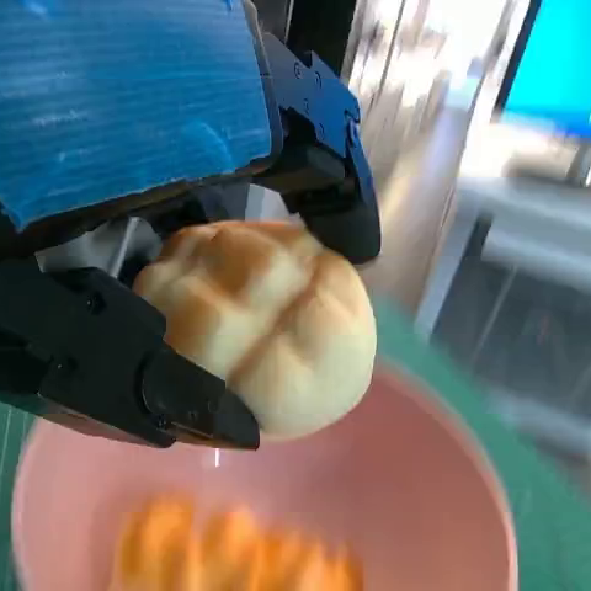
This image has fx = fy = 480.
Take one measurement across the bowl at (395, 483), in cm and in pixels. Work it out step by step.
Physical span ~ 18.9 cm
Edge pixels: (17, 478), (496, 478)
Span in the image = 496 - 17 = 479 px
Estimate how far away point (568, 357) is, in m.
1.082
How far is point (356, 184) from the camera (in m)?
0.128
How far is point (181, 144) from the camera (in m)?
0.067
